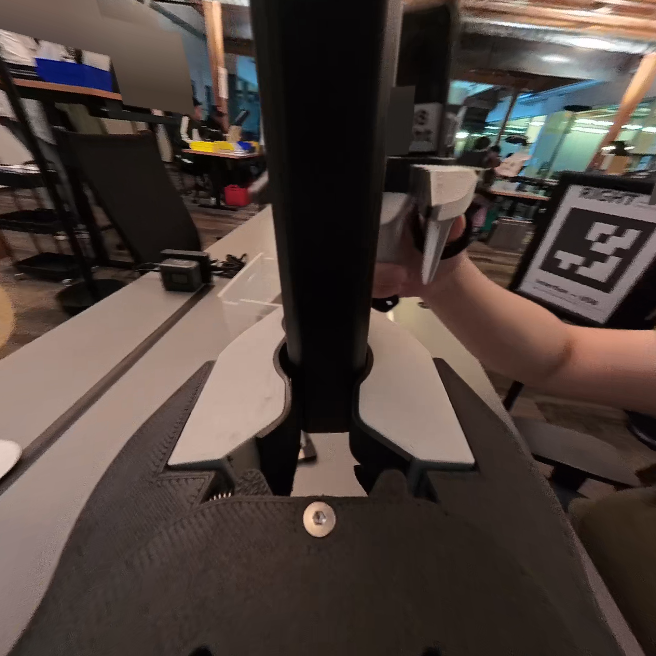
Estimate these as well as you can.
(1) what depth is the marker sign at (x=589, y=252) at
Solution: roughly 24.3 in
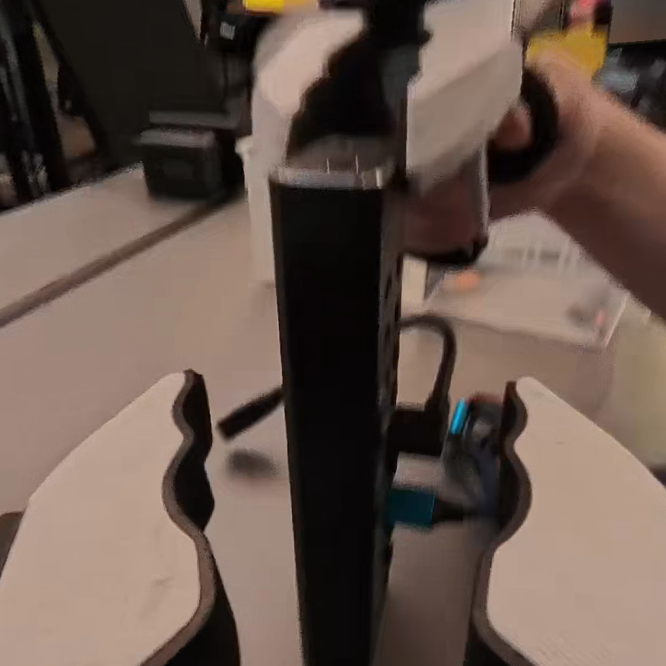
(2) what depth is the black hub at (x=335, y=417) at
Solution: roughly 5.8 in
